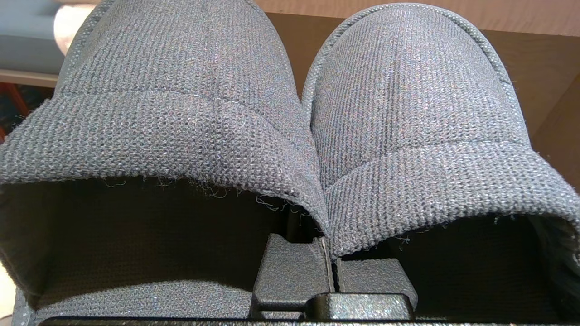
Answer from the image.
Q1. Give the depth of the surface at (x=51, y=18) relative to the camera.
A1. 25.4in

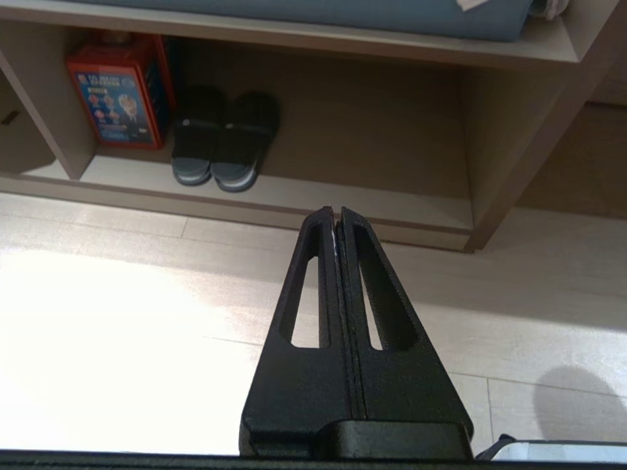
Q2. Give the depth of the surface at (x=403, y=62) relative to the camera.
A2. 42.3in

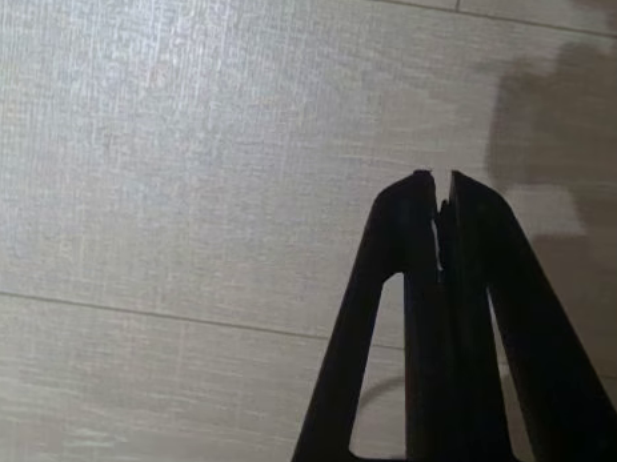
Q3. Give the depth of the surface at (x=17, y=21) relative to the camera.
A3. 19.0in

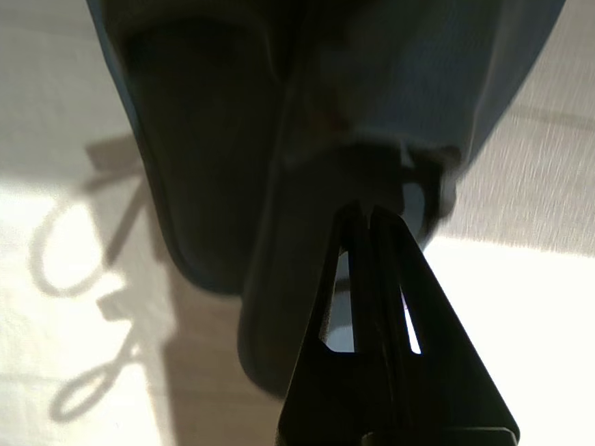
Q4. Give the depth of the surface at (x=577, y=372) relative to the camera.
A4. 10.5in

